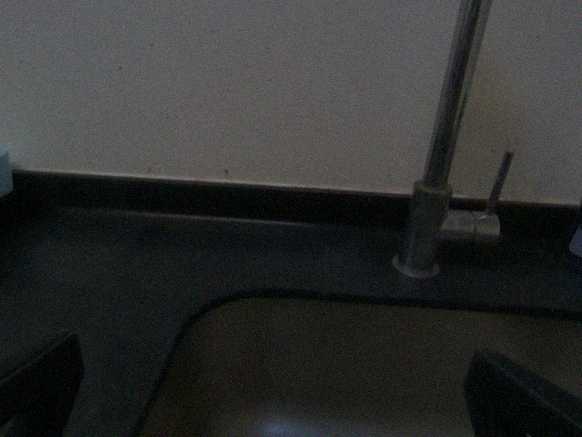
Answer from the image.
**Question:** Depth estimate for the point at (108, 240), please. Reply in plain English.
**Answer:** About 40.9 centimetres from the camera.

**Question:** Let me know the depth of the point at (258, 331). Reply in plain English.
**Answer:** The depth is 35.9 centimetres.

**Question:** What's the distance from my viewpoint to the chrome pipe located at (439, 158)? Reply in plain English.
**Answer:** Close to 35.4 centimetres.

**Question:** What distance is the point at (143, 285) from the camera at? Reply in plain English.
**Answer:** About 34.8 centimetres.

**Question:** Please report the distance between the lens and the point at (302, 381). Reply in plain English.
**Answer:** Close to 38.3 centimetres.

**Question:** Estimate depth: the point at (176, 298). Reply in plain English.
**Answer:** Roughly 33.5 centimetres.

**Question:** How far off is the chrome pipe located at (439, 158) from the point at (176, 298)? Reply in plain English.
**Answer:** 26.0 centimetres

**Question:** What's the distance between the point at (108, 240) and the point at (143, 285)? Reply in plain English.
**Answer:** Close to 9.4 centimetres.

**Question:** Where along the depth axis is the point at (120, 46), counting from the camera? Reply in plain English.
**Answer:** The depth is 40.4 centimetres.

